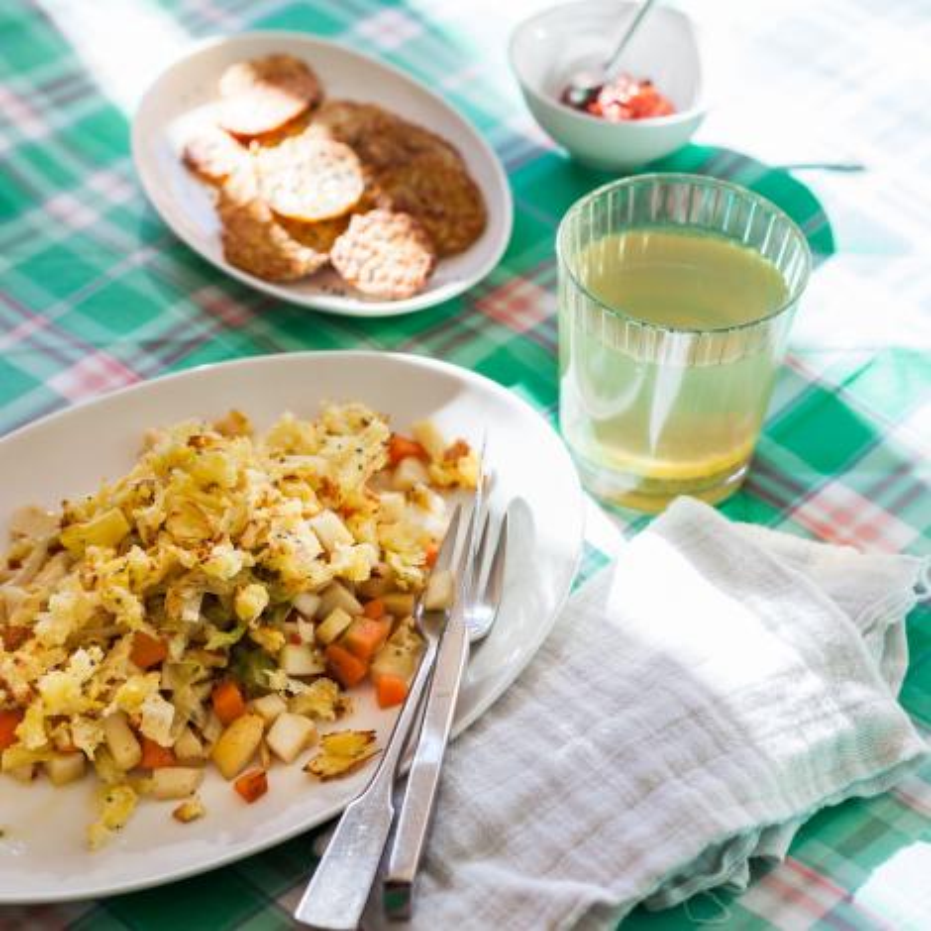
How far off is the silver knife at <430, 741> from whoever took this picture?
Looks like 28.2 inches.
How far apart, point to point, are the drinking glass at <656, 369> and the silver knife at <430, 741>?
Somewhere around 6.3 inches.
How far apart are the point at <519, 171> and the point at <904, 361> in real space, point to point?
It comes to 7.4 inches.
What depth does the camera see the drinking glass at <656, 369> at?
Looks like 31.2 inches.
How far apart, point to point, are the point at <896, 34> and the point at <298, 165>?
About 12.2 inches, straight-line.
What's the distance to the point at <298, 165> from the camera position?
Close to 36.2 inches.
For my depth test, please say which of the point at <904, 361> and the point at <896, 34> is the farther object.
Farther: the point at <896, 34>
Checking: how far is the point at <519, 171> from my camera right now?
The camera is 38.8 inches from the point at <519, 171>.
